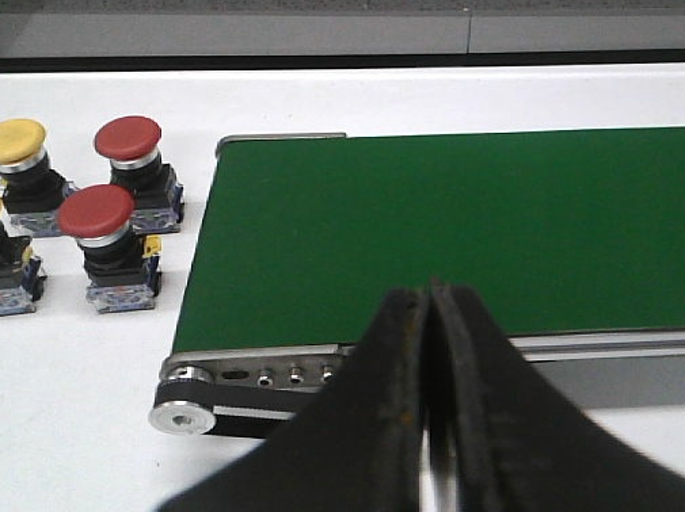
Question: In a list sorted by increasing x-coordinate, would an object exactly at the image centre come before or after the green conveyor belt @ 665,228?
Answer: Before.

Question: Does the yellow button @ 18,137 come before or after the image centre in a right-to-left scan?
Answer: After.

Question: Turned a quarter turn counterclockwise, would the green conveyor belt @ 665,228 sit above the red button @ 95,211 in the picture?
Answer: Yes.

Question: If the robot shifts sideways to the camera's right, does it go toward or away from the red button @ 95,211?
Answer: Away from.

